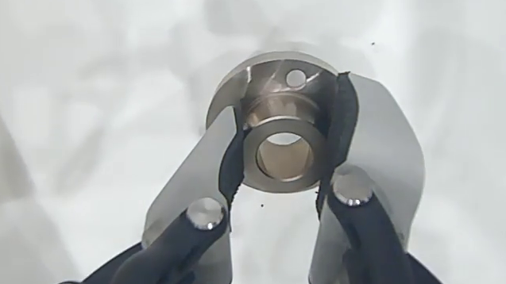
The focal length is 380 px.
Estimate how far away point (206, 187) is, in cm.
9.4
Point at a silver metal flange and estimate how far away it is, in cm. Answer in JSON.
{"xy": [283, 93], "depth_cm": 12.4}
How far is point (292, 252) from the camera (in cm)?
20.3
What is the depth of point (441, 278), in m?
0.209
